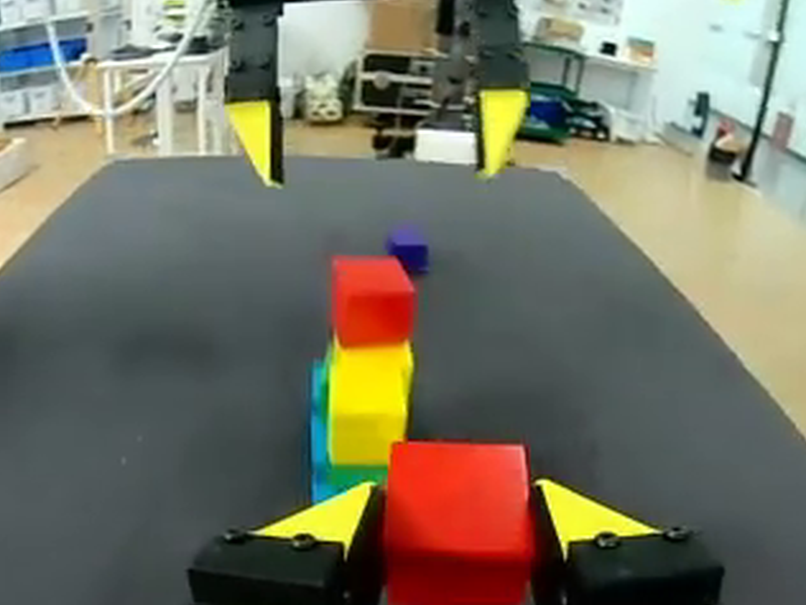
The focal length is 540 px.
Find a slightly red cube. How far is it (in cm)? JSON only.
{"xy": [455, 496], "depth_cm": 10.5}
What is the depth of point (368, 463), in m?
0.215
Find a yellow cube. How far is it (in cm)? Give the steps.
Position in the image: (371, 381)
Edges: (371, 348), (371, 465)
Apparent size = 465 - 348 = 117 px
Real size: about 5.0 cm
Distance from the camera = focal length * real size / apparent size = 540 * 5.0 / 117 = 23.1 cm
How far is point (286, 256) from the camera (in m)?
0.468
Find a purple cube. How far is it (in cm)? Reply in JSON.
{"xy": [411, 246], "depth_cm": 45.9}
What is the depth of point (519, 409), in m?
0.343
